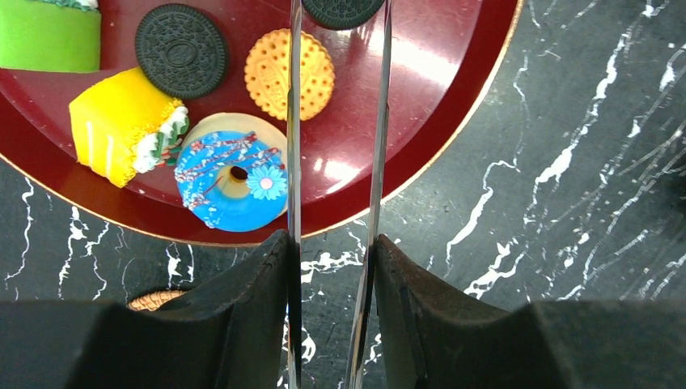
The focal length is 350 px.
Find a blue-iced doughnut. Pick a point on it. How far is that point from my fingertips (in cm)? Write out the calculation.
Where the fingertips would meet: at (331, 239), depth ≈ 14.9 cm
Blue-iced doughnut: at (235, 203), depth ≈ 19.6 cm
Forward = object depth − fingertip depth = 19.6 − 14.9 = 4.7 cm
Right of the fingertips ≈ -5.5 cm
Down from the fingertips ≈ -1.5 cm
Distance = √(forward² + right² + down²) = √(4.7² + (-5.5)² + (-1.5)²) = 7.4 cm
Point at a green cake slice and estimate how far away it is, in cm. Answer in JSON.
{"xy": [48, 32], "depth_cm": 15.3}
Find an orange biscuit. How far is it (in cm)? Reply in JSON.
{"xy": [268, 58], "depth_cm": 18.2}
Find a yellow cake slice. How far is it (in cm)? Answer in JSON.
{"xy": [129, 121], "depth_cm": 16.4}
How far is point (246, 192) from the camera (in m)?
0.200
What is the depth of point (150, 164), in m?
0.185
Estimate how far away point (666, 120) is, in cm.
22.6
